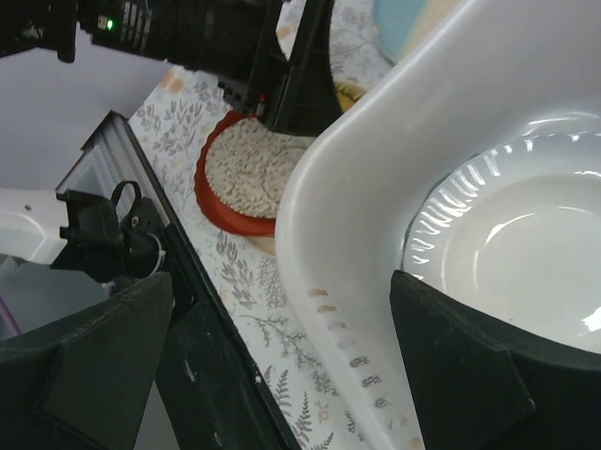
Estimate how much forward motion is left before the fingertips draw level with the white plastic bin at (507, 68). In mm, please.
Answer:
177 millimetres
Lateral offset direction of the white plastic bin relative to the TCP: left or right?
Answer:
right
